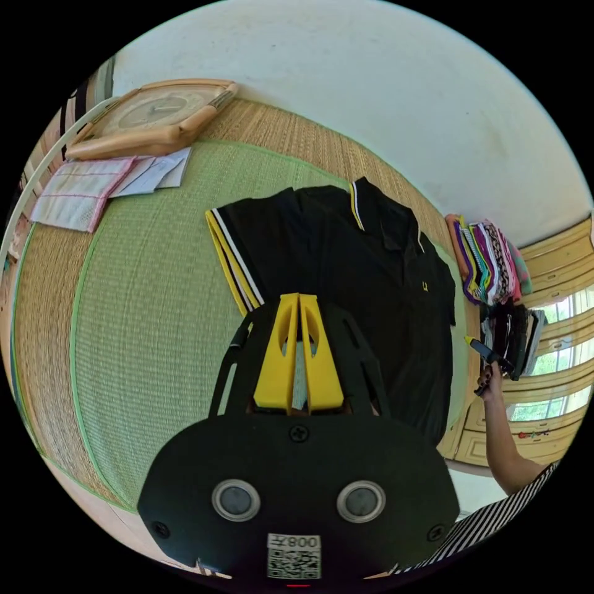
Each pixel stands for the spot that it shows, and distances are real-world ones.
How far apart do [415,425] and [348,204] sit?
486mm

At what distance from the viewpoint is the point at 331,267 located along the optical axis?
0.804 feet

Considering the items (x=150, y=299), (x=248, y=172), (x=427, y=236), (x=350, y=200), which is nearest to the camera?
(x=150, y=299)

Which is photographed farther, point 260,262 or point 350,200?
point 350,200

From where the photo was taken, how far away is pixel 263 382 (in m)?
0.07

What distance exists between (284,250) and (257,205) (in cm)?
7.6

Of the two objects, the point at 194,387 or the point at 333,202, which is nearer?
the point at 194,387

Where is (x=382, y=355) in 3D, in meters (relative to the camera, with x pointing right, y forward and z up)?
(0.140, 0.268, -0.088)

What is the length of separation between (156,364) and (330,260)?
25.5 cm

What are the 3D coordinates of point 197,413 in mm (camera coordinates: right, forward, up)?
(-112, 150, -121)

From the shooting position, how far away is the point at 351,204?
283 mm

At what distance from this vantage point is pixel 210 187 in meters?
0.19

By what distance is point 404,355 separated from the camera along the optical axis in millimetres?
293

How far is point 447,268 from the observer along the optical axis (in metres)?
0.46

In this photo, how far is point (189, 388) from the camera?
0.15 meters

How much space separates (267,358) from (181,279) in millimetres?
156

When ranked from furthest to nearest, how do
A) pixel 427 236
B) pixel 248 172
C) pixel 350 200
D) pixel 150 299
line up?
1. pixel 427 236
2. pixel 350 200
3. pixel 248 172
4. pixel 150 299

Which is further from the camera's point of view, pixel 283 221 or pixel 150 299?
pixel 283 221

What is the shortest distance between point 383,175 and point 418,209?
181mm

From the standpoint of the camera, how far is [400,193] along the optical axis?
1.360 feet

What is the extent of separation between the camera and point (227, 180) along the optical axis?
20.5 cm

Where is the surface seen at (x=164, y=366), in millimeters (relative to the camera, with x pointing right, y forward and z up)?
(-143, 145, -67)

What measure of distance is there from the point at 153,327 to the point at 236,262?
4.69 inches
